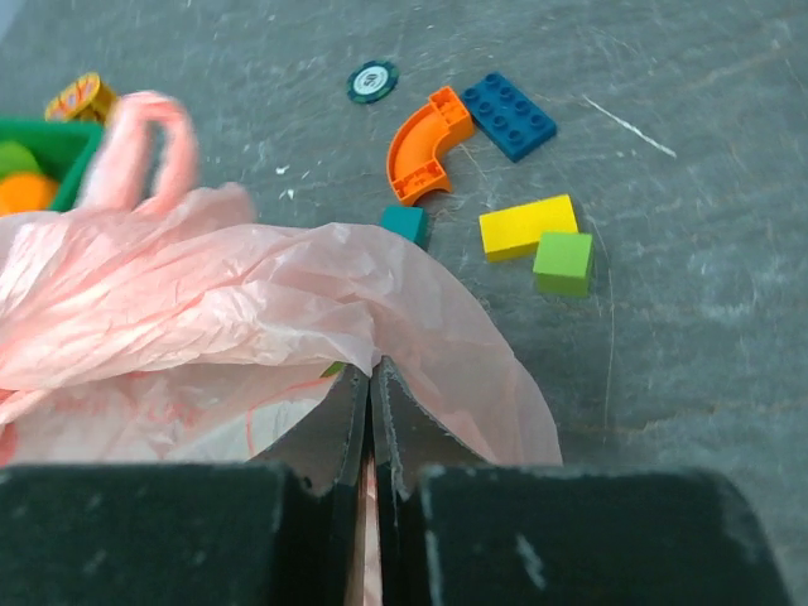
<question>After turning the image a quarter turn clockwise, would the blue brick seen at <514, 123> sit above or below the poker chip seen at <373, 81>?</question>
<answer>below</answer>
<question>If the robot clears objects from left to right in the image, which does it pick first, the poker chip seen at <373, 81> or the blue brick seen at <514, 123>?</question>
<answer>the poker chip</answer>
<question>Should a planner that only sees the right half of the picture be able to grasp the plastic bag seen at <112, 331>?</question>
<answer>no</answer>
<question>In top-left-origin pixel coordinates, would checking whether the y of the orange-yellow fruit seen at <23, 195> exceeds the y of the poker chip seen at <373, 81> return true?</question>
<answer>yes</answer>
